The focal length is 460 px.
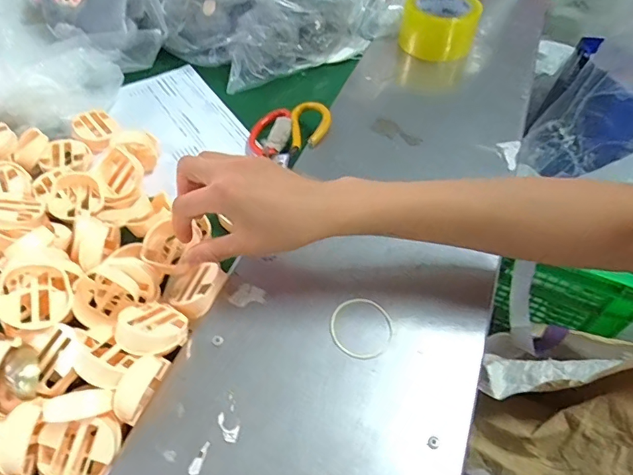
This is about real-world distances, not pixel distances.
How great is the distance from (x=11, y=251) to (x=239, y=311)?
0.715 feet

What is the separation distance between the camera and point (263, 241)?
376 millimetres

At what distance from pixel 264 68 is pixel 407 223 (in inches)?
15.82

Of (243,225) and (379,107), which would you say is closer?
(243,225)

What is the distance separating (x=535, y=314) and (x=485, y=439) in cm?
23.0

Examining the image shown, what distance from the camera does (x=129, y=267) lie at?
1.365ft

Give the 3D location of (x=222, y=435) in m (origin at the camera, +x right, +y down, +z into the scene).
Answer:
(-0.072, 0.152, 0.352)

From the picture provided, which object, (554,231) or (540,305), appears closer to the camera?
(554,231)

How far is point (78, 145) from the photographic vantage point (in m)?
0.559

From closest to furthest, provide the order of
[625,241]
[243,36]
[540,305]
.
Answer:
[625,241], [243,36], [540,305]

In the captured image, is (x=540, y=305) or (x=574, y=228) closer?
(x=574, y=228)

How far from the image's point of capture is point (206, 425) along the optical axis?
0.356 meters

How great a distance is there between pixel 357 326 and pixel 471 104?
358mm

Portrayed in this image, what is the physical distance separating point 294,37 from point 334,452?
1.839ft

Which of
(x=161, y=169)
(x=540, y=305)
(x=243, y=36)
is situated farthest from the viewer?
(x=540, y=305)

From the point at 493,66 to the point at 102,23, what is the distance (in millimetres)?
575

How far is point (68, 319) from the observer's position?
0.399 meters

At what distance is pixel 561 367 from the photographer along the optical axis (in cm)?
69.3

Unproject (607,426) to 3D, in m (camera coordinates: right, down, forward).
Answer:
(0.380, 0.247, 0.628)

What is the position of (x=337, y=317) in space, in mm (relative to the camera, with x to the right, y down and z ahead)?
(18, 72, 416)

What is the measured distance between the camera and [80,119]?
1.877 ft

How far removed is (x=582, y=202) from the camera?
0.357m

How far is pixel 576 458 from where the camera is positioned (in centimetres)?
64.3
